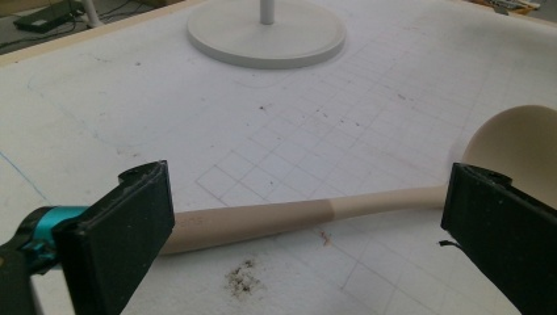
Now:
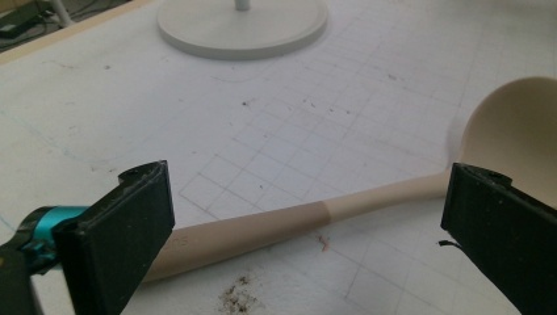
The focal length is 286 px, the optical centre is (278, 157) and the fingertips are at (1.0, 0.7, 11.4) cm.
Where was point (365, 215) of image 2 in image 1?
[366, 218]
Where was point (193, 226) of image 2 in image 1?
[207, 209]
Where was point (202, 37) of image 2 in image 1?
[228, 44]
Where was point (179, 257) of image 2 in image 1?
[192, 236]
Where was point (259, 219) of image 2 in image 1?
[267, 210]
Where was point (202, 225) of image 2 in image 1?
[215, 209]
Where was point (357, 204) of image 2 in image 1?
[360, 205]
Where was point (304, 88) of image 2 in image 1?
[318, 99]
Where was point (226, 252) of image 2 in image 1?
[235, 236]
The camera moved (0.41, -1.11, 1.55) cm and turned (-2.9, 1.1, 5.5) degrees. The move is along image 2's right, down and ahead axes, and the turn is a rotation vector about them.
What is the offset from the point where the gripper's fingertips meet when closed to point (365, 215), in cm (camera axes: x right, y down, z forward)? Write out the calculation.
Match in image 1: (366, 218)
Lens distortion: small
Without the rotation = (366, 218) rotated by (2.9, -1.1, -5.5) degrees = (364, 194)
Parallax in y = 194 - 215 = -21 px
Pixels from centre = 194 - 157 = 37 px
Depth = (focal length * move down - pixels from centre * move ahead) / parallax = (286 * (-1.11) - 37 * 1.55) / (-21) = (-317.46 - 57.35) / (-21) = -374.81 / (-21) = 17.8 cm
Right of the camera = (x - centre x) * depth / focal length = (365 - 278) * 17.8 / 286 = 5.4 cm
Down from the camera = (y - centre y) * depth / focal length = (215 - 157) * 17.8 / 286 = 3.6 cm
From the fingertips = (right, down, depth) - fingertips = (5.4, 3.6, 17.8) - (1.0, 0.7, 11.4) = (4.4, 2.9, 6.4) cm
If I closed now, would that point be between the fingertips? no
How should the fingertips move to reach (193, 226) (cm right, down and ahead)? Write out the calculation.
Match in image 1: (207, 209)
Lens distortion: small
Without the rotation = (207, 209) rotated by (2.9, -1.1, -5.5) degrees = (206, 201)
Parallax in y = 201 - 226 = -25 px
Pixels from centre = 201 - 157 = 44 px
Depth = (focal length * move down - pixels from centre * move ahead) / parallax = (286 * (-1.11) - 44 * 1.55) / (-25) = (-317.46 - 68.2) / (-25) = -385.66 / (-25) = 15.4 cm
Right of the camera = (x - centre x) * depth / focal length = (193 - 278) * 15.4 / 286 = -4.6 cm
Down from the camera = (y - centre y) * depth / focal length = (226 - 157) * 15.4 / 286 = 3.7 cm
From the fingertips = (right, down, depth) - fingertips = (-4.6, 3.7, 15.4) - (1.0, 0.7, 11.4) = (-5.6, 3.0, 4.0) cm
If I closed now, would that point be between the fingertips? no
